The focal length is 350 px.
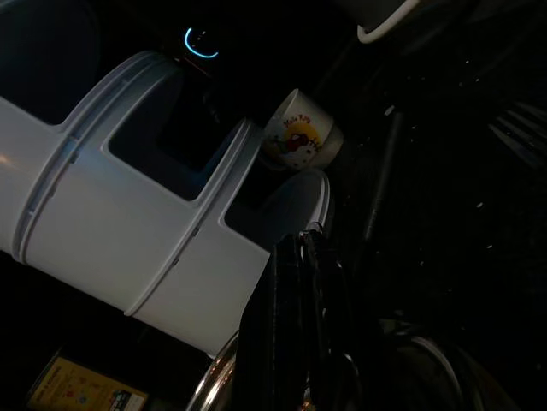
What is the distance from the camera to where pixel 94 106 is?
25.8 cm

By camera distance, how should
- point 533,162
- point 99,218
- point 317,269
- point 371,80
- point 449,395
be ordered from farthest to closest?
point 371,80
point 99,218
point 533,162
point 449,395
point 317,269

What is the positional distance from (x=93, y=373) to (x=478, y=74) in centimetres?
57.3

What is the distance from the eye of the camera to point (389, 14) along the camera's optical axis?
1.200ft

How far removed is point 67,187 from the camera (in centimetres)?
25.0

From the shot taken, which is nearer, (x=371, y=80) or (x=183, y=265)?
(x=183, y=265)

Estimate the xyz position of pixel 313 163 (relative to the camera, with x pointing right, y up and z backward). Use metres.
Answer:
(0.046, 0.043, -0.418)

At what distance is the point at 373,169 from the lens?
32.1 centimetres

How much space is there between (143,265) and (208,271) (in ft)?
0.166

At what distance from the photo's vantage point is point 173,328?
12.51 inches

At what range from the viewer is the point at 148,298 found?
0.291 meters

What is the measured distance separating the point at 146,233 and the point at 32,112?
0.113 metres

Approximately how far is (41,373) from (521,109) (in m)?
0.593

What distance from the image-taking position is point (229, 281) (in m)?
0.284

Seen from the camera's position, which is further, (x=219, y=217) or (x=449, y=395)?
(x=219, y=217)

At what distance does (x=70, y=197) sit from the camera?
0.252 meters

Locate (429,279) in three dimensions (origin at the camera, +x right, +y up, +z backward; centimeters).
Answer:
(8.6, -4.5, -19.3)

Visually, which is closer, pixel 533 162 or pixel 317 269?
pixel 317 269

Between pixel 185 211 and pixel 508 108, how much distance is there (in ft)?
0.740

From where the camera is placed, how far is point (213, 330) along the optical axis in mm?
305

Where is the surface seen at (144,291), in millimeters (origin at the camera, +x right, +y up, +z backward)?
(-107, -76, -284)

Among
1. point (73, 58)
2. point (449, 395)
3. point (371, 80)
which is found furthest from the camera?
point (371, 80)

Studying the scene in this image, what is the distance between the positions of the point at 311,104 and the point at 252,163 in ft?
0.476
